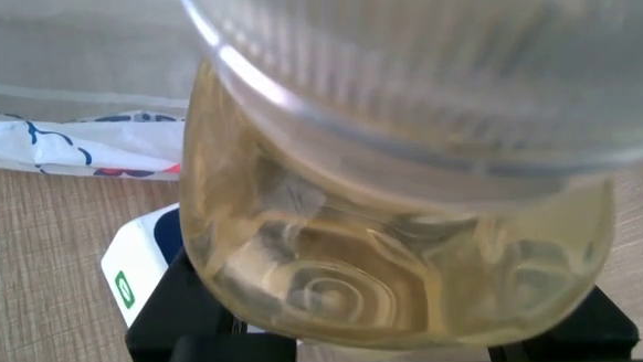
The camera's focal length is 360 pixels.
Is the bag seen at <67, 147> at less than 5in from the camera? nope
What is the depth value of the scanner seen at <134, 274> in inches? ~7.1in
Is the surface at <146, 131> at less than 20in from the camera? yep
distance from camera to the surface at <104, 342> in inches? ~7.7in
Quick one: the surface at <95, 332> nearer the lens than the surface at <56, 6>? yep
